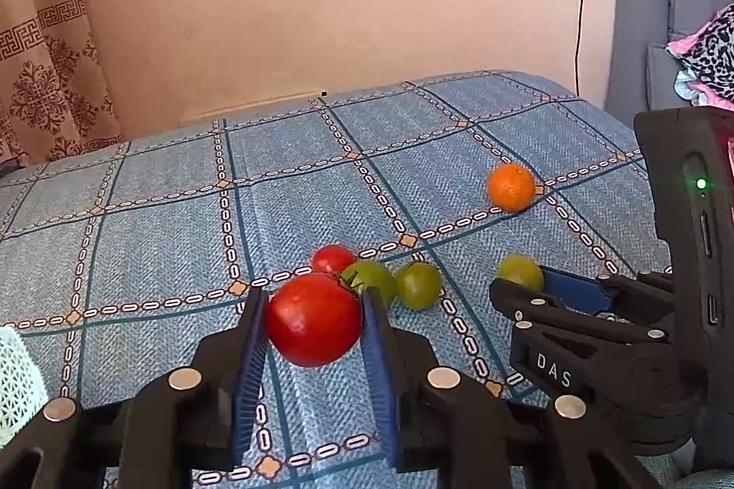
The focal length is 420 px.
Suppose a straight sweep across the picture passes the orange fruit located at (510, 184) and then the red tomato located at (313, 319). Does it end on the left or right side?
left
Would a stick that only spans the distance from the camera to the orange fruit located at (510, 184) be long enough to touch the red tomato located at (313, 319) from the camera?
yes
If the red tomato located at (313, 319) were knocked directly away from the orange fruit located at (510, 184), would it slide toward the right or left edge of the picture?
left
